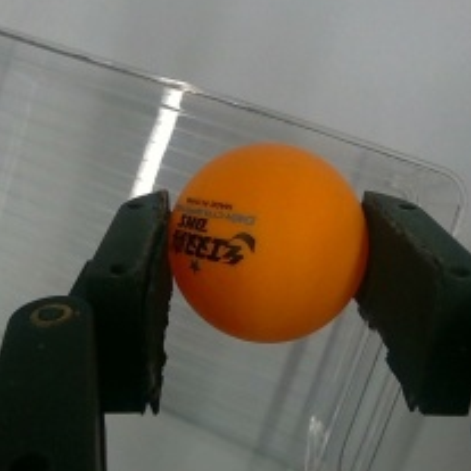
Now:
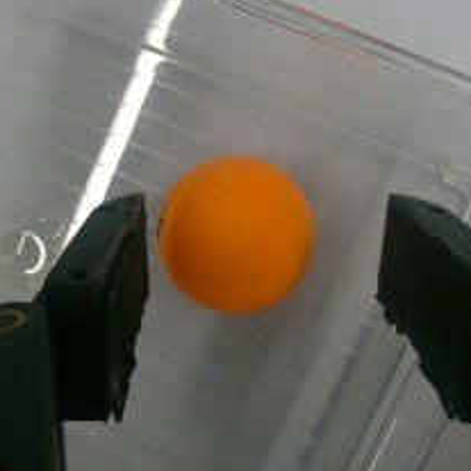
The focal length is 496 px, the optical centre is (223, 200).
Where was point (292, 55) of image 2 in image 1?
[288, 115]
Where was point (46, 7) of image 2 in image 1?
[133, 96]
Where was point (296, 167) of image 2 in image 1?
hidden
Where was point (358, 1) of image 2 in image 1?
[327, 78]
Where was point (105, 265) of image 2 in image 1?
on the gripper
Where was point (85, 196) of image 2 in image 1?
hidden
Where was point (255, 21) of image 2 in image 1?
[264, 95]
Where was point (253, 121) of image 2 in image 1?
hidden
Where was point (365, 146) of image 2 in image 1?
[339, 168]
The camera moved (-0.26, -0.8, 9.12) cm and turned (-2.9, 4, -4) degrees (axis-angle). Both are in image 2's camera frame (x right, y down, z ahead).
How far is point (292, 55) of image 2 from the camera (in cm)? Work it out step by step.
Match in image 1: (288, 115)
Lens distortion: small
With the camera's turn undone = (288, 115) rotated by (2.9, -4, 4) degrees = (260, 93)
Parallax in y = 93 - 55 = 38 px
Pixels from centre = 93 - 200 = -107 px
Depth = (focal length * move down - pixels from centre * move ahead) / parallax = (496 * (-0.8) - (-107) * 9.12) / 38 = (-396.8 - (-975.84)) / 38 = 579.04 / 38 = 15.2 cm
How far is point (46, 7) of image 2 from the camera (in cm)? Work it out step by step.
Match in image 1: (133, 96)
Lens distortion: small
With the camera's turn undone = (133, 96) rotated by (2.9, -4, 4) degrees = (104, 60)
Parallax in x = 104 - 46 = 58 px
Pixels from centre = 104 - 223 = -119 px
Depth = (focal length * move right - pixels from centre * move ahead) / parallax = (496 * (-0.26) - (-119) * 9.12) / 58 = (-128.96 - (-1085.28)) / 58 = 956.32 / 58 = 16.5 cm
